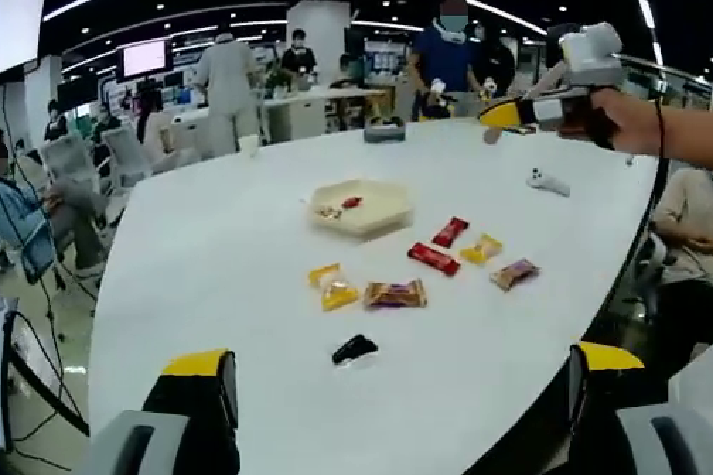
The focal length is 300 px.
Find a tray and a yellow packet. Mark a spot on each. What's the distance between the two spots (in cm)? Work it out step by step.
Tray: at (378, 202), depth ≈ 64.2 cm
Yellow packet: at (337, 291), depth ≈ 39.0 cm
Gap in the image plane ≈ 13.4 cm
Depth gap = 64.2 − 39.0 = 25.2 cm
Straight-line distance = √(gap in the image plane² + depth gap²) = √(13.4² + 25.2²) = 28.5 cm
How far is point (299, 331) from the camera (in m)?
0.337
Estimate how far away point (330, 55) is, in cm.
528.2
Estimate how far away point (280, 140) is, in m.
2.991
